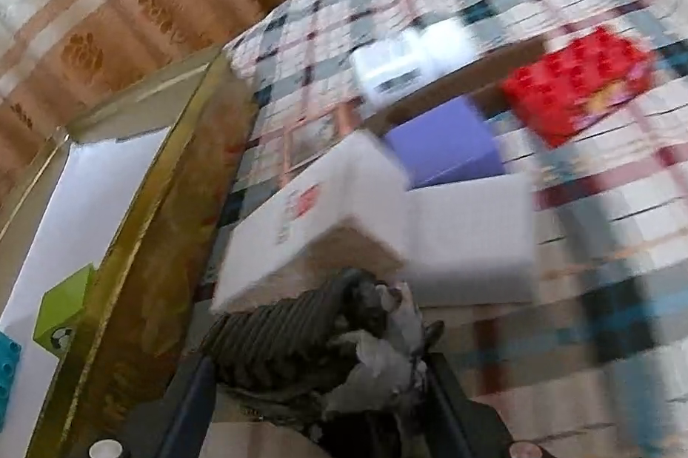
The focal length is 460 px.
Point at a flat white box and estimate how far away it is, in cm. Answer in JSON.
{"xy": [470, 239], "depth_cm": 12.7}
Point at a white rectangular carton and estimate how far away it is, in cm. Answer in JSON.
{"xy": [307, 217], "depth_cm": 13.5}
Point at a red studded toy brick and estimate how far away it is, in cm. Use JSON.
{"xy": [578, 87], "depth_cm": 14.6}
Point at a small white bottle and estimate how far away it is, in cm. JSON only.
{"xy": [407, 61], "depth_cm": 19.5}
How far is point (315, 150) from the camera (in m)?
0.20
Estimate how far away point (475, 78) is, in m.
0.18
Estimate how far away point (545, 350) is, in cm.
11.7
